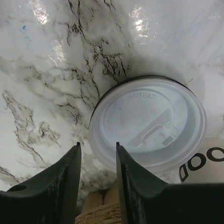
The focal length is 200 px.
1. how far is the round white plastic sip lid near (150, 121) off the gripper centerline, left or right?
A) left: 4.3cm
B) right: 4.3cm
B) right: 4.3cm
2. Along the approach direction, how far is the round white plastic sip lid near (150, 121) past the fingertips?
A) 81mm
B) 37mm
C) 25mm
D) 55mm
C) 25mm
